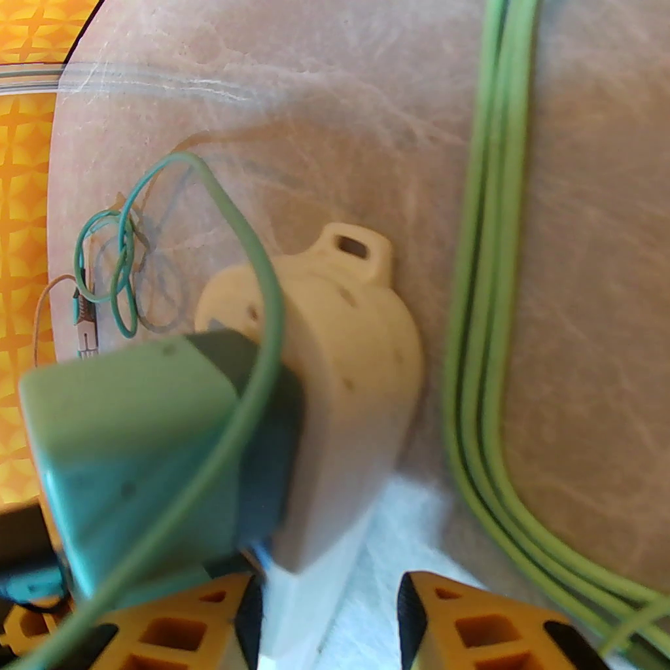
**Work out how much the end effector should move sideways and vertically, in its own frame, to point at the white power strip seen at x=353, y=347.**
0.2in to the right; 1.9in up

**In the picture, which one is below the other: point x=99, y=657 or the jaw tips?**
Point x=99, y=657

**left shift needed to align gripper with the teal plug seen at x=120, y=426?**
Yes

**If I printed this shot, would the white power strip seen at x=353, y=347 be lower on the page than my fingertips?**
No

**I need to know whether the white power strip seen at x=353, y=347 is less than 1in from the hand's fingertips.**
No

